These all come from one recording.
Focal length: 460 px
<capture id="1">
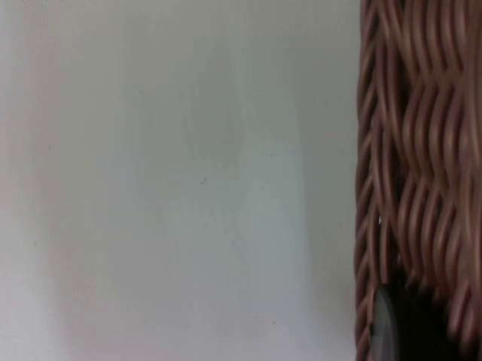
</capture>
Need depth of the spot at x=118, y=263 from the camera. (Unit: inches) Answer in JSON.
{"value_in": 8.6}

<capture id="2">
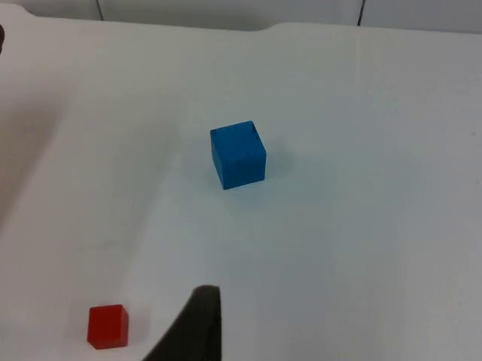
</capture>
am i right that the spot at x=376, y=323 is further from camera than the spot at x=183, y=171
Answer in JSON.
{"value": false}

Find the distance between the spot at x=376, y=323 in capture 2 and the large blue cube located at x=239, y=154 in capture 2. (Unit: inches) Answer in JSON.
{"value_in": 8.3}

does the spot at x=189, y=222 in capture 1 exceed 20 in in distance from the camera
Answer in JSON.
{"value": false}

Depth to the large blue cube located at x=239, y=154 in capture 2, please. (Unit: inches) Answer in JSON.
{"value_in": 18.9}

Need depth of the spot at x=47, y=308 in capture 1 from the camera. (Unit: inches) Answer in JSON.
{"value_in": 8.1}

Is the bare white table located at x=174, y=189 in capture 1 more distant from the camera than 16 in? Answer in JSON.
{"value": false}

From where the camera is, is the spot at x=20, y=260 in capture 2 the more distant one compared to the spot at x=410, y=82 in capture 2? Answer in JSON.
{"value": false}

